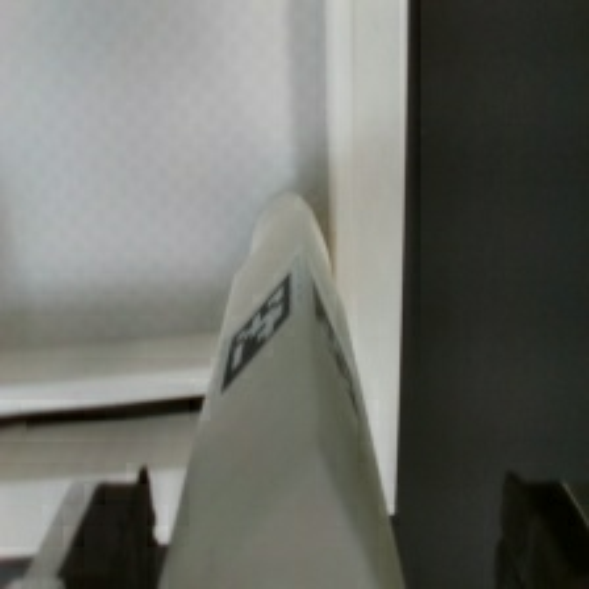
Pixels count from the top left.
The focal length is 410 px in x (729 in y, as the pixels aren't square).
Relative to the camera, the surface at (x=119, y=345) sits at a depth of 8 inches.
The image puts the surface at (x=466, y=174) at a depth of 8 inches.
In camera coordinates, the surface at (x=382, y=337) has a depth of 7 inches.
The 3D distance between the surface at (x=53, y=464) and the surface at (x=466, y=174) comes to 8 inches.
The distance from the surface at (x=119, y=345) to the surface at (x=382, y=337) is 5 inches.
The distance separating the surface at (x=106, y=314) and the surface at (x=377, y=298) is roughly 5 inches.
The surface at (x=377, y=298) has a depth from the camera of 7 inches.
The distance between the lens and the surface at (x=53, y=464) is 7 inches.
